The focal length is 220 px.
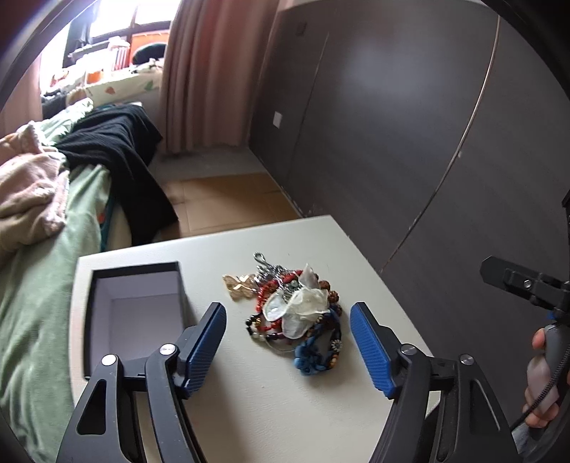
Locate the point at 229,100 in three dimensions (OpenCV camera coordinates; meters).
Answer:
(-0.385, -0.983, 1.192)

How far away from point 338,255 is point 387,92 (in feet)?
1.97

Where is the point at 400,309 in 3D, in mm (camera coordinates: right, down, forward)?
(165, 89, 278)

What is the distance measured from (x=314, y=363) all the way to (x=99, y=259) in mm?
309

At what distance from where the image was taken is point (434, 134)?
44.0 centimetres

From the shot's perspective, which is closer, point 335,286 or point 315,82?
point 335,286

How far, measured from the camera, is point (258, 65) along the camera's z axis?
3.507 feet

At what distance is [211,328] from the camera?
8.8cm

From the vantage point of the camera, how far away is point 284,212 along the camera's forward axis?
43.76 inches

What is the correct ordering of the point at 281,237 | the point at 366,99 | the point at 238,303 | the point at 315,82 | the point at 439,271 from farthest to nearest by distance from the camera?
the point at 315,82 → the point at 366,99 → the point at 439,271 → the point at 281,237 → the point at 238,303

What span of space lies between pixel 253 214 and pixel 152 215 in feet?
1.59

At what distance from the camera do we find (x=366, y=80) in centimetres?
57.1

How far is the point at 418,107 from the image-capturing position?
45.3 cm

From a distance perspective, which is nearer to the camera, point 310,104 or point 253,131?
point 310,104

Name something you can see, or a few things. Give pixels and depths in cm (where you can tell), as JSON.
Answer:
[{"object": "bed", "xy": [39, 285]}, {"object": "small white table", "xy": [249, 399], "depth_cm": 17.2}, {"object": "open black box", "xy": [139, 313], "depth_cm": 19.7}, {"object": "dark wardrobe", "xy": [410, 125], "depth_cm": 49.8}]

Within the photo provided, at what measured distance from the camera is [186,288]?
0.24 m

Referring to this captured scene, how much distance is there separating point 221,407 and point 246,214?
948 mm

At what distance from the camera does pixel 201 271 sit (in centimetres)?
26.2
